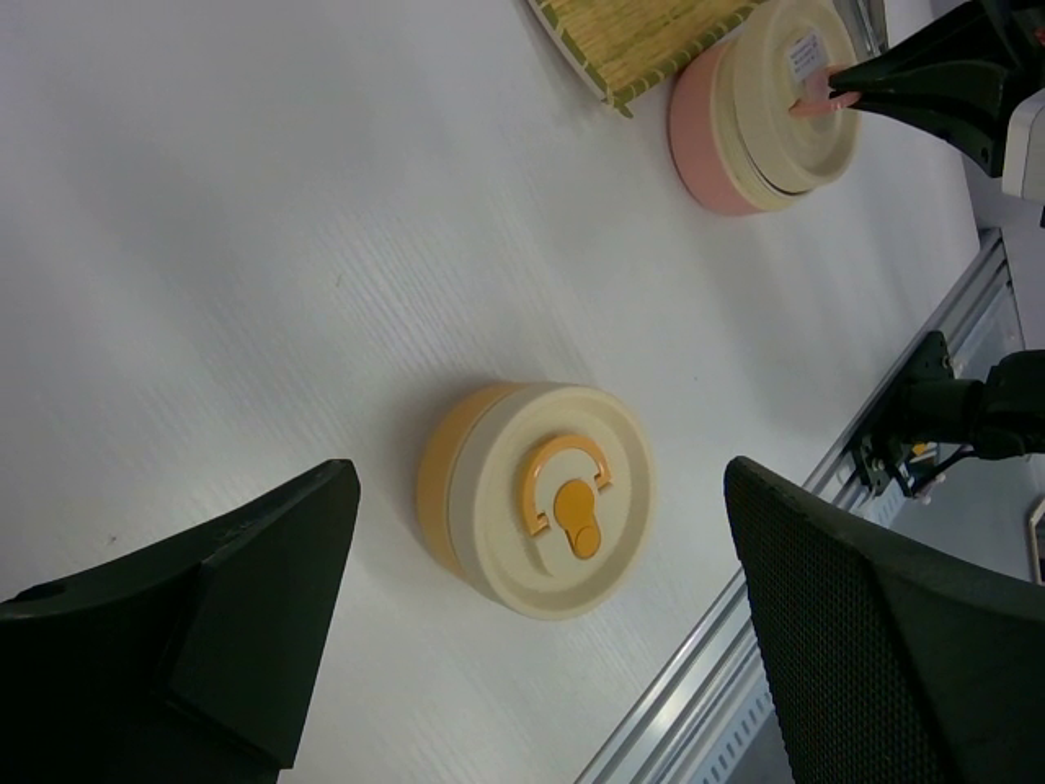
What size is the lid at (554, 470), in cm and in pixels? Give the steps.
Physical size ≈ 11.0 cm
Edge pixels: (532, 616), (568, 386)
Size in pixels = √((568 − 532)² + (616 − 386)²) = 233 px
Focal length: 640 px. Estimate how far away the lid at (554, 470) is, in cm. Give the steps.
Distance from the camera = focal length × physical size ÷ size in pixels = 640 × 11.0 ÷ 233 = 30.2 cm
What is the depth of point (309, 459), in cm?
29.9
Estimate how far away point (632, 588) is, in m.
0.430
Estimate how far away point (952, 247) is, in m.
0.697
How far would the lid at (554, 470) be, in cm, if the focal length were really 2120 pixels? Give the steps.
Distance from the camera = focal length × physical size ÷ size in pixels = 2120 × 11.0 ÷ 233 = 100.1 cm
